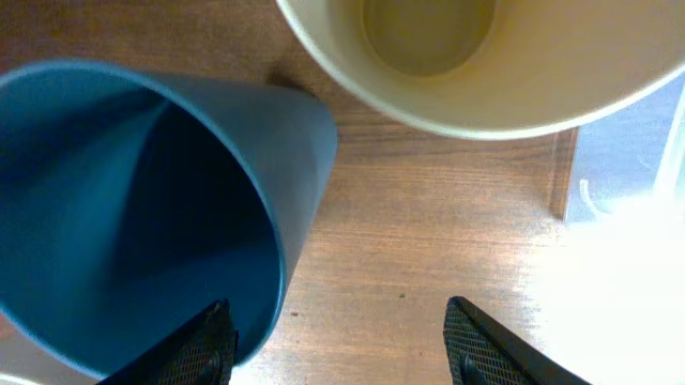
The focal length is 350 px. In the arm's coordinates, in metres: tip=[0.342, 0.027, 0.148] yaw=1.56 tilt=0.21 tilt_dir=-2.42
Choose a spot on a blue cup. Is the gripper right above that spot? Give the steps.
Blue cup: pixel (165, 167)
Spot straight below the gripper: (375, 176)
Error right in the picture ≈ -0.094 m
Error up in the picture ≈ 0.024 m
Picture right, in the arm's axes = (cos(yaw), sin(yaw)) = (cos(1.56), sin(1.56)) = (0.011, 1.000)
Picture up, in the arm's axes = (-sin(yaw), cos(yaw)) = (-1.000, 0.011)
Move = error right × picture right + error up × picture up = -0.094 × (0.011, 1.000) + 0.024 × (-1.000, 0.011) = (-0.025, -0.094) m
New position = tip + move = (0.342, 0.027) + (-0.025, -0.094) = (0.317, -0.067) m
Length of the move = √((-0.025)² + (-0.094)²) = 0.097 m
Lined up (within 0.02 m)? 0.097 ≥ 0.02, so no
